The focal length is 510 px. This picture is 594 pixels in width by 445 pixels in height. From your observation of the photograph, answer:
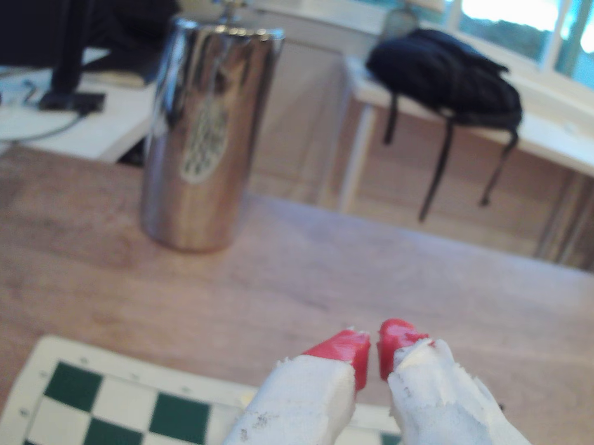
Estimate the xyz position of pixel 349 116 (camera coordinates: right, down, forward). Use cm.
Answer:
(18.7, -38.9, 182.5)

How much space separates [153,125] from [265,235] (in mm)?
164

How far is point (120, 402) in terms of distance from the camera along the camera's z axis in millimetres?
287

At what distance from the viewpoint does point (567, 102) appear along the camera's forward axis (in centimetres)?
167.2

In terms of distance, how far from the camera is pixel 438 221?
192.5cm

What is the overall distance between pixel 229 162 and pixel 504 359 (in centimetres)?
29.9

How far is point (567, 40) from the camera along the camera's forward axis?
1.698m

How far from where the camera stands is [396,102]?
127.3cm

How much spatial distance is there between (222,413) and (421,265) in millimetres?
304

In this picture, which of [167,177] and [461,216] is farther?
[461,216]

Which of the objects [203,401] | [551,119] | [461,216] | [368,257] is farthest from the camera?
[461,216]

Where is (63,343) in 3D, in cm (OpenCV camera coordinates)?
(-16.8, 8.4, 31.5)

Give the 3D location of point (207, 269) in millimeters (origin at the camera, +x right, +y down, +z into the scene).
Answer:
(-79, 41, 439)

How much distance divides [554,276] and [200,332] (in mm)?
462

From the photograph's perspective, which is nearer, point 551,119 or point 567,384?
point 567,384

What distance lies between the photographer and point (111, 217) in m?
0.475

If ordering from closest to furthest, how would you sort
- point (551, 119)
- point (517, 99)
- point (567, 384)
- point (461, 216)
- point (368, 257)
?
point (567, 384) < point (368, 257) < point (517, 99) < point (551, 119) < point (461, 216)

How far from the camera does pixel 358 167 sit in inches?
57.41

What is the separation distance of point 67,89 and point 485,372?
765mm

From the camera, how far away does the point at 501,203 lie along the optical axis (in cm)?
187.3

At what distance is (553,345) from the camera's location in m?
0.447

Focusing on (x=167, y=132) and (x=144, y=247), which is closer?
(x=167, y=132)

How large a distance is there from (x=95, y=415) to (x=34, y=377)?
5.4cm
